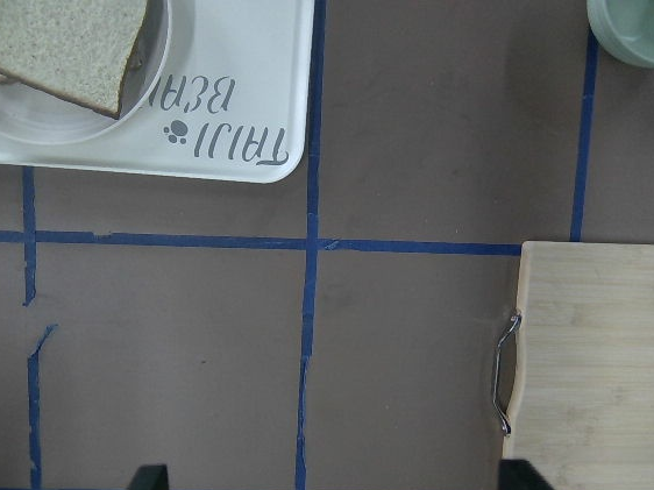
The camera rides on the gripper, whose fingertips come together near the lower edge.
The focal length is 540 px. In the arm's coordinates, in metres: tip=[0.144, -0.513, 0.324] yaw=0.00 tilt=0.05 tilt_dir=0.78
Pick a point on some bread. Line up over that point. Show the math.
Bread: at (63, 47)
Where the gripper would land: (290, 317)
Offset right in the image ≈ -0.168 m
Offset up in the image ≈ 0.219 m
Image right, in the arm's axes = (cos(yaw), sin(yaw)) = (cos(0.00), sin(0.00)) = (1.000, 0.000)
Image up, in the arm's axes = (-sin(yaw), cos(yaw)) = (0.000, 1.000)
Move = offset right × image right + offset up × image up = -0.168 × (1.000, 0.000) + 0.219 × (0.000, 1.000) = (-0.168, 0.219) m
Target = tip + move = (0.144, -0.513) + (-0.168, 0.219) = (-0.024, -0.294) m
Length of the move = √((-0.168)² + 0.219²) = 0.276 m
Lined up already (within 0.02 m)? 0.276 ≥ 0.02, so no
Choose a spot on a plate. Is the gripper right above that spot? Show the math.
Plate: at (27, 115)
Where the gripper would land: (290, 317)
Offset right in the image ≈ -0.217 m
Offset up in the image ≈ 0.179 m
Image right, in the arm's axes = (cos(yaw), sin(yaw)) = (cos(0.00), sin(0.00)) = (1.000, 0.000)
Image up, in the arm's axes = (-sin(yaw), cos(yaw)) = (0.000, 1.000)
Move = offset right × image right + offset up × image up = -0.217 × (1.000, 0.000) + 0.179 × (0.000, 1.000) = (-0.217, 0.179) m
Target = tip + move = (0.144, -0.513) + (-0.217, 0.179) = (-0.073, -0.334) m
Length of the move = √((-0.217)² + 0.179²) = 0.281 m
Lined up (within 0.02 m)? 0.281 ≥ 0.02, so no
